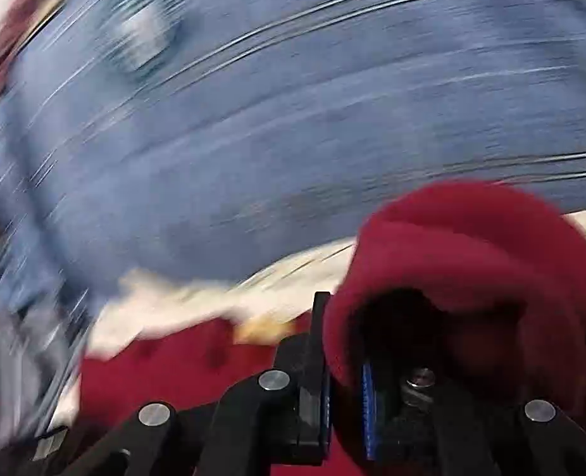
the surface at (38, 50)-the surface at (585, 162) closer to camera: The surface at (585, 162)
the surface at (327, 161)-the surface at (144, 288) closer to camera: The surface at (327, 161)
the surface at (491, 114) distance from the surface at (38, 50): 61.7 cm
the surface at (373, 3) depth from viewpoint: 26.5 cm
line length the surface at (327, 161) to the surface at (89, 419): 31.2 cm
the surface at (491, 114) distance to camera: 25.7 cm
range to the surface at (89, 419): 27.8 cm
